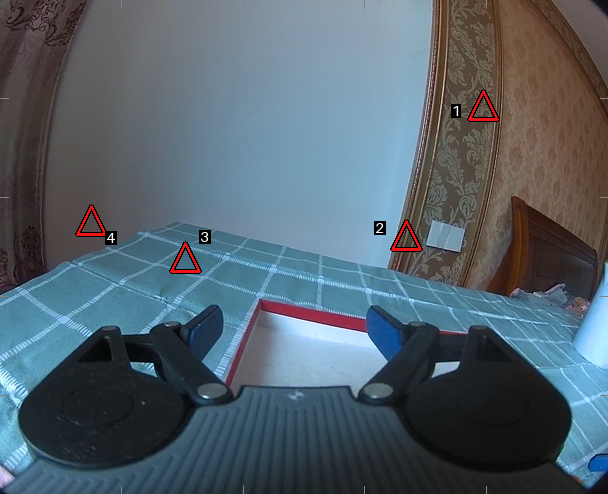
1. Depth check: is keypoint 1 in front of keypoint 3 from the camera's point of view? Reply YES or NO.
NO
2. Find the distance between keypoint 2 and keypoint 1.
around 63.1 centimetres
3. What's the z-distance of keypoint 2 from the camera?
around 87.9 centimetres
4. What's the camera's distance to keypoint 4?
around 76.5 centimetres
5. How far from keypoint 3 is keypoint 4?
around 56.8 centimetres
